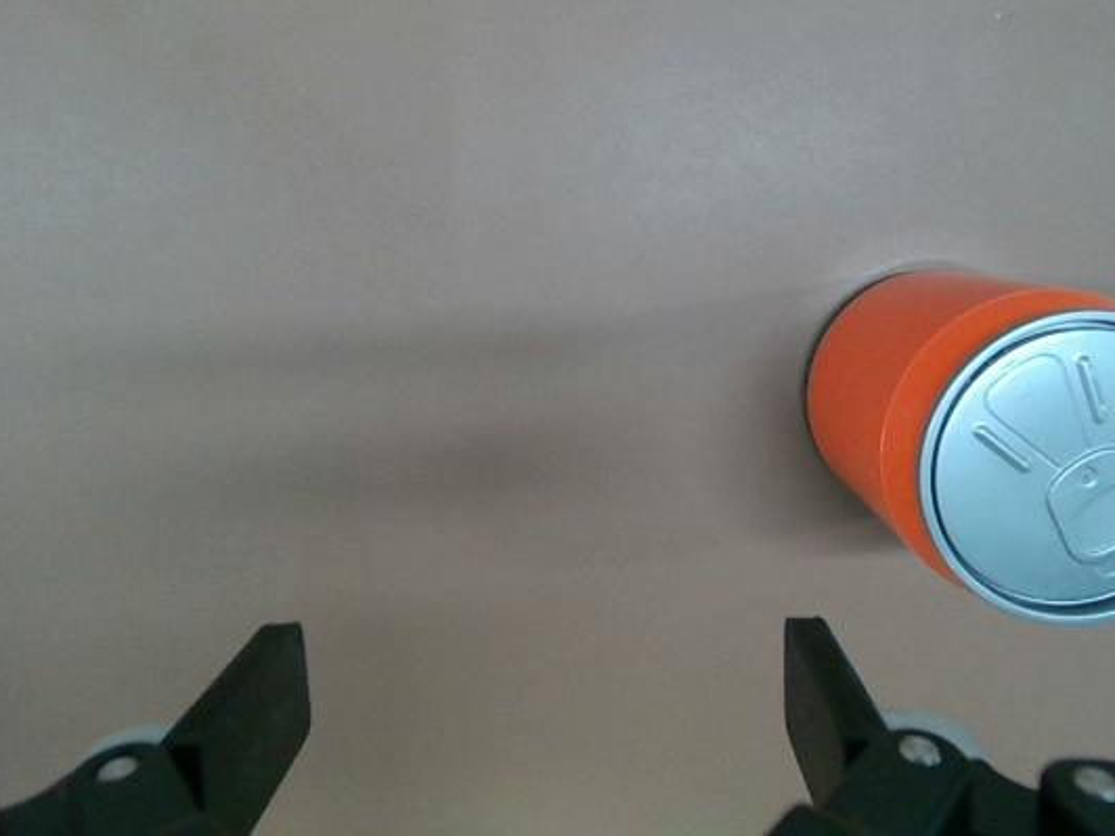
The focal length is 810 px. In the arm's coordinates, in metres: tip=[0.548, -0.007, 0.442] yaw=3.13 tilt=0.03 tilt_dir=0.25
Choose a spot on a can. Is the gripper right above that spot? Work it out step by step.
Can: pixel (1025, 459)
Where the gripper would land: (600, 341)
Offset right in the picture ≈ 0.221 m
Offset up in the picture ≈ -0.037 m
Picture right, in the arm's axes = (cos(yaw), sin(yaw)) = (cos(3.13), sin(3.13)) = (-1.000, 0.012)
Picture up, in the arm's axes = (-sin(yaw), cos(yaw)) = (-0.012, -1.000)
Move = offset right * picture right + offset up * picture up = 0.221 * (-1.000, 0.012) + (-0.037) * (-0.012, -1.000) = (-0.221, 0.040) m
New position = tip + move = (0.548, -0.007) + (-0.221, 0.040) = (0.327, 0.033) m
Length of the move = sqrt((-0.221)^2 + 0.040^2) = 0.225 m
Lined up (within 0.02 m)? 0.225 >= 0.02, so no
